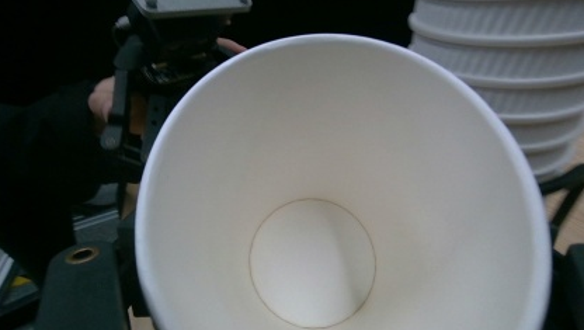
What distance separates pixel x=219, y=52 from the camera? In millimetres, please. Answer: 213 millimetres
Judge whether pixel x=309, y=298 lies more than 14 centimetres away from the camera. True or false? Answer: false
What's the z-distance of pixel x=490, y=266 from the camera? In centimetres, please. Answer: 6.3 centimetres
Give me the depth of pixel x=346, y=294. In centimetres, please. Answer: 10.6 centimetres
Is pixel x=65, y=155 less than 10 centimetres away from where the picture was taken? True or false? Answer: false
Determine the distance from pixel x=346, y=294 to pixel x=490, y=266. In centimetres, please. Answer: 5.3 centimetres
